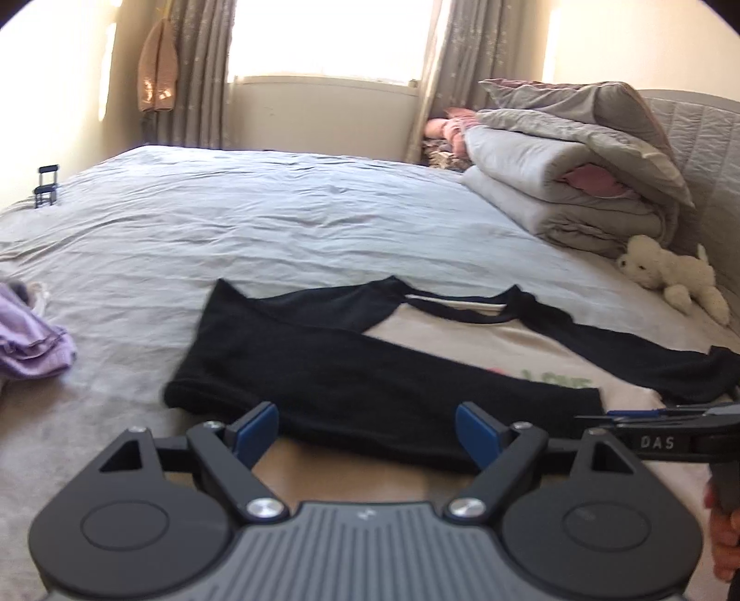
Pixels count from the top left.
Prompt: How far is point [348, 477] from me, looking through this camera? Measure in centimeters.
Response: 17.6

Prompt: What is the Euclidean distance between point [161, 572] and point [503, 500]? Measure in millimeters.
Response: 69

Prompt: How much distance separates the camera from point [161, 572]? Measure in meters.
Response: 0.039

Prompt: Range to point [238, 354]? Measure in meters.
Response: 0.218

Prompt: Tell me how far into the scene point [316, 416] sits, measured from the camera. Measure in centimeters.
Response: 20.0

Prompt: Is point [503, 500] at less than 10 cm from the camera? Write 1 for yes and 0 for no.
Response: 1

